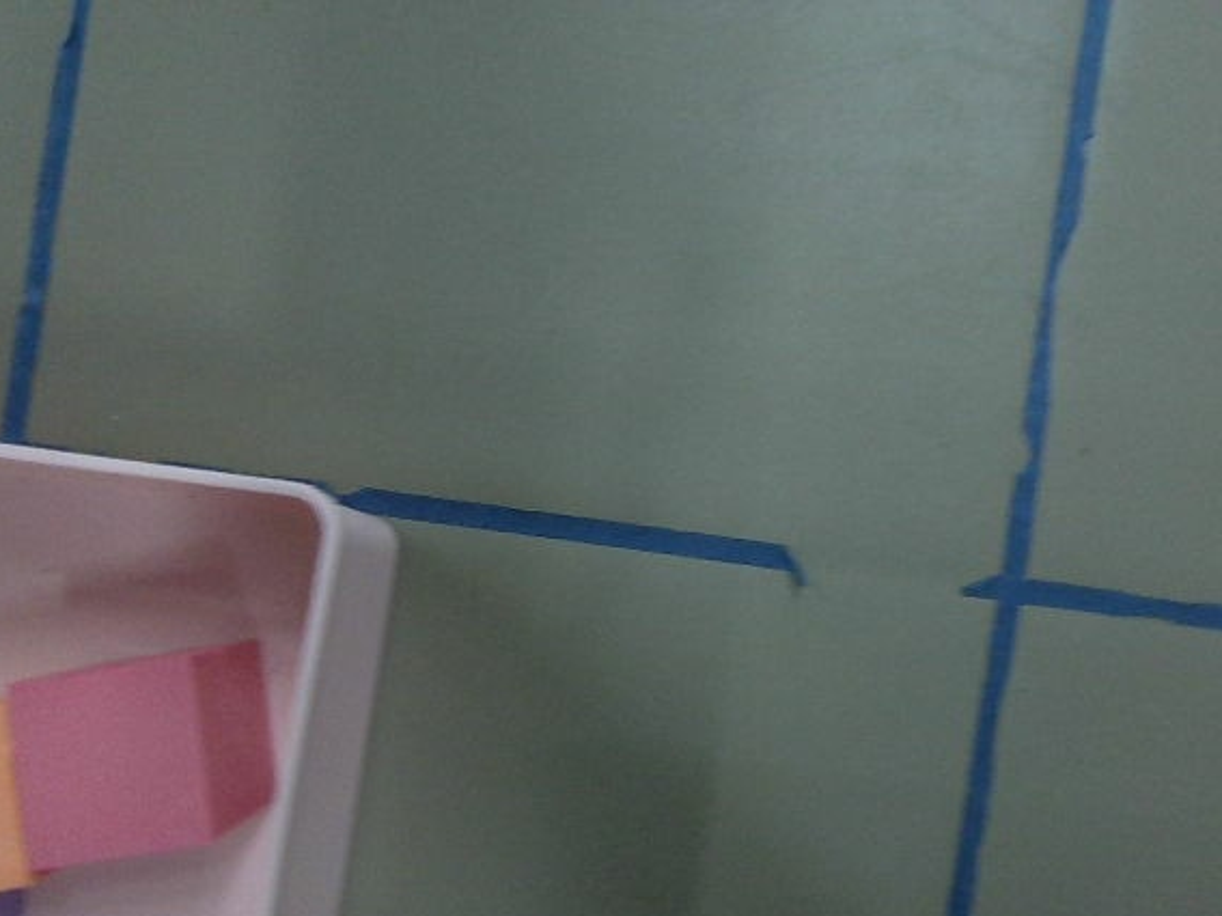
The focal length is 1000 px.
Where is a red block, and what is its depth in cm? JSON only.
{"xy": [143, 757], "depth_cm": 32.6}
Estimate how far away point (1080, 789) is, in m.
0.39
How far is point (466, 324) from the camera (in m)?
0.39
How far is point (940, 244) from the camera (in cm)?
39.2
